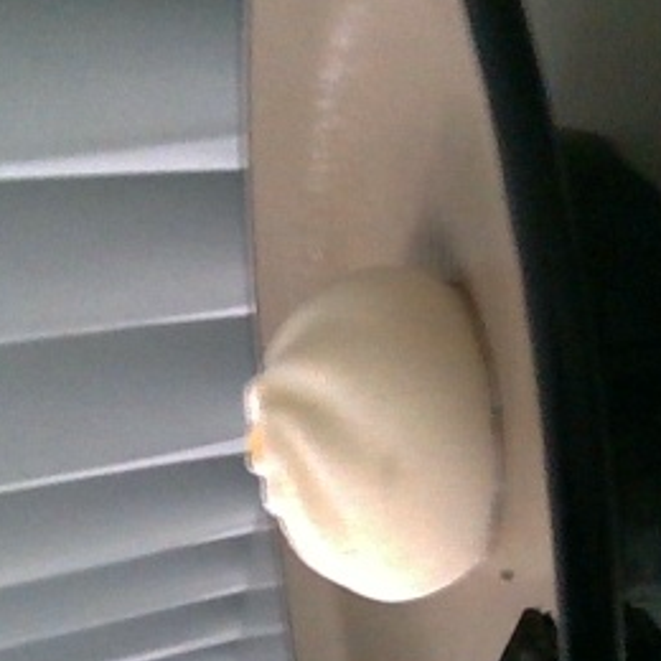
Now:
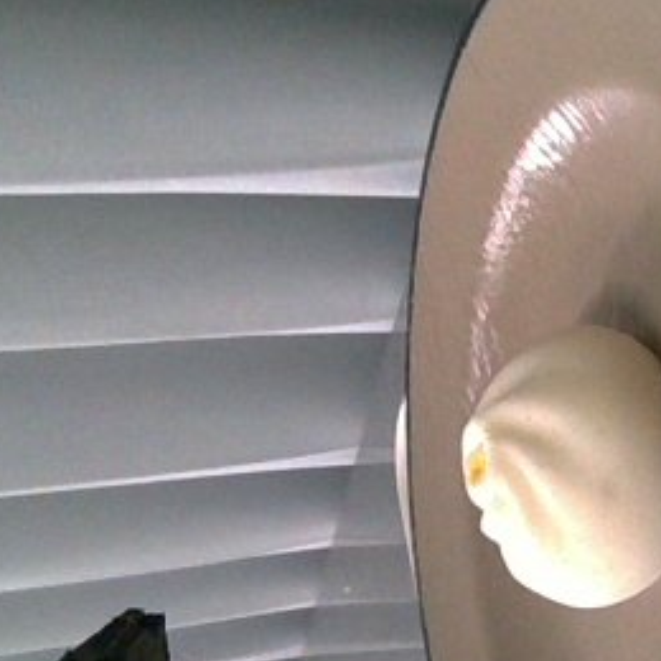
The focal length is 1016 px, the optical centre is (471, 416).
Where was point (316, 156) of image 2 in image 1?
[171, 129]
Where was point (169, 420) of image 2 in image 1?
[57, 418]
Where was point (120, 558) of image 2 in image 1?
[27, 560]
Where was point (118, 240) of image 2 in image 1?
out of view
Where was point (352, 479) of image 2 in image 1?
hidden
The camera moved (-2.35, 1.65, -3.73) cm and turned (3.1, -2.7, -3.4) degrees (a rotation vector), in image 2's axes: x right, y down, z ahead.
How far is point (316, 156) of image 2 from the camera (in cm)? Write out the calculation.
Match in image 1: (171, 129)
Lens distortion: small
With the camera's turn undone = (171, 129) rotated by (-3.1, 2.7, 3.4) degrees = (242, 175)
Disparity in x = 242 - 316 = -74 px
Pixels from centre = 242 - 471 = -229 px
Depth = (focal length * move right - pixels from centre * move ahead) / disparity = (1016 * (-2.35) - (-229) * (-3.73)) / (-74) = (-2387.6 - 854.17) / (-74) = -3241.77 / (-74) = 43.8 cm
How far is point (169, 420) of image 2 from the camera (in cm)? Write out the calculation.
Match in image 1: (57, 418)
Lens distortion: small
With the camera's turn undone = (57, 418) rotated by (-3.1, 2.7, 3.4) degrees = (110, 450)
Disparity in x = 110 - 169 = -59 px
Pixels from centre = 110 - 471 = -361 px
Depth = (focal length * move right - pixels from centre * move ahead) / disparity = (1016 * (-2.35) - (-361) * (-3.73)) / (-59) = (-2387.6 - 1346.53) / (-59) = -3734.13 / (-59) = 63.3 cm
